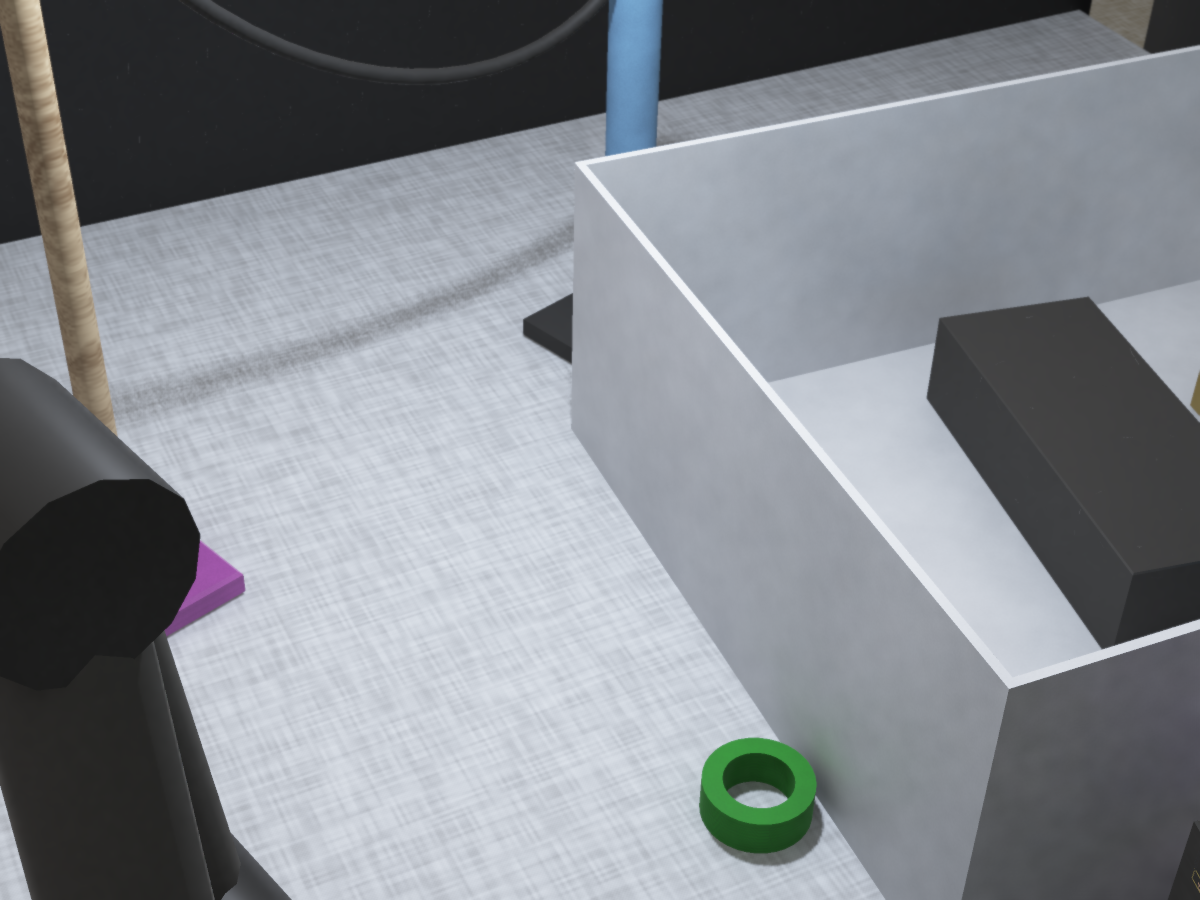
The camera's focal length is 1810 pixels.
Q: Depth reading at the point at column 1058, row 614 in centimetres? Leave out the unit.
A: 90.8
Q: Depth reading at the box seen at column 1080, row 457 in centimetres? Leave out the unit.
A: 91.6
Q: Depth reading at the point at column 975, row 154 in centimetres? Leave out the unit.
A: 102.0
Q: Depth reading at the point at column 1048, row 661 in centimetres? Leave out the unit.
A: 88.2
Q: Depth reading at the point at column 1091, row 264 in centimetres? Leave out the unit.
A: 111.0
